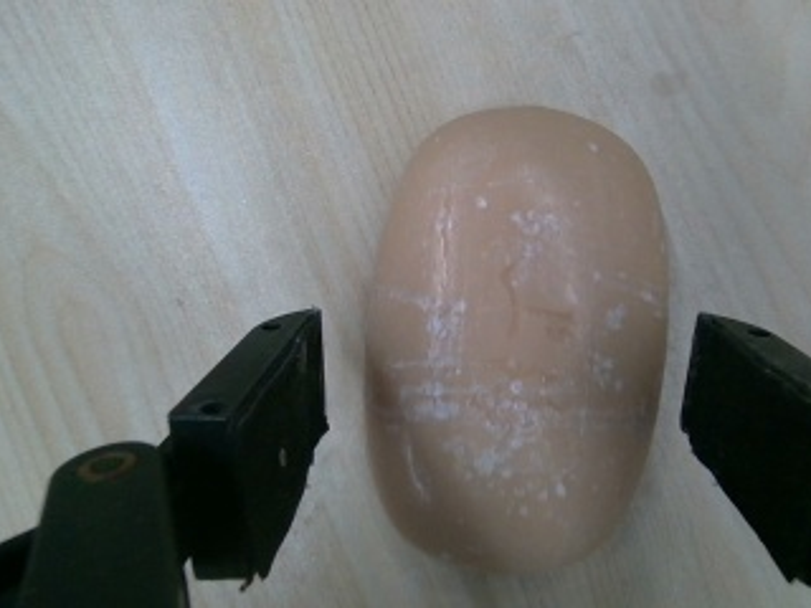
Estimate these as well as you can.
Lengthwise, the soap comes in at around 9.0 centimeters.
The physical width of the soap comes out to 5.7 centimeters.
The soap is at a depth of 9.9 centimeters.
